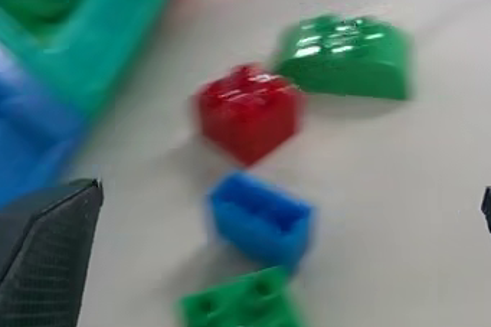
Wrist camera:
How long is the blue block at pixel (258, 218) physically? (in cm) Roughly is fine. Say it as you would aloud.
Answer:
Four centimetres.
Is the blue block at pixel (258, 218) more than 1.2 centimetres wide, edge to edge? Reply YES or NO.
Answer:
YES.
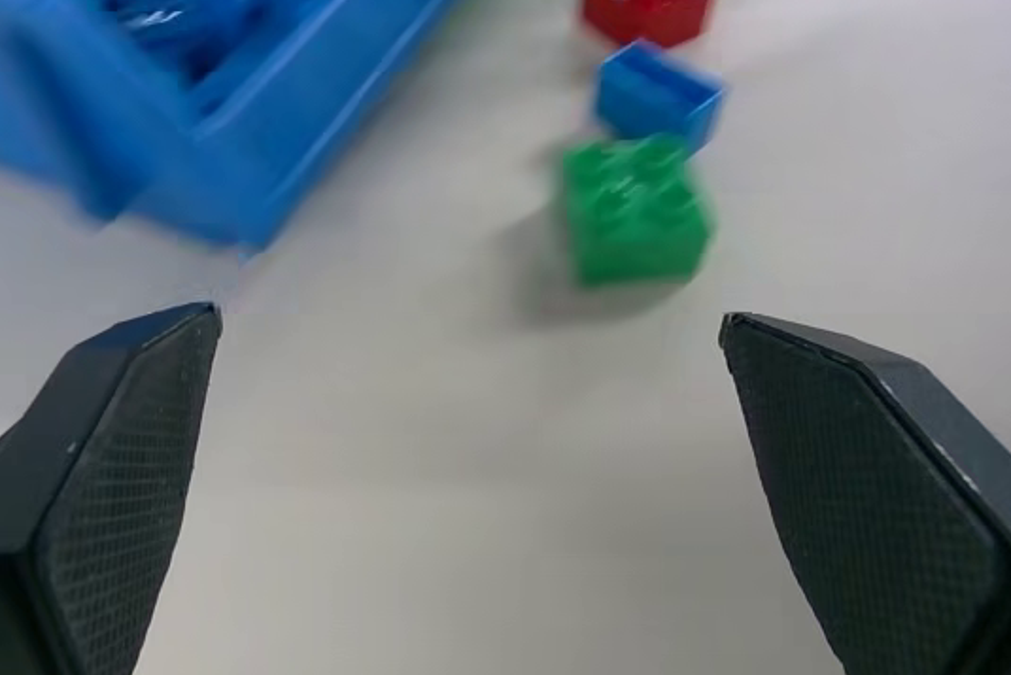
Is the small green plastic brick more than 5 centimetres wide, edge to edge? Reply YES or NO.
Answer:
NO.
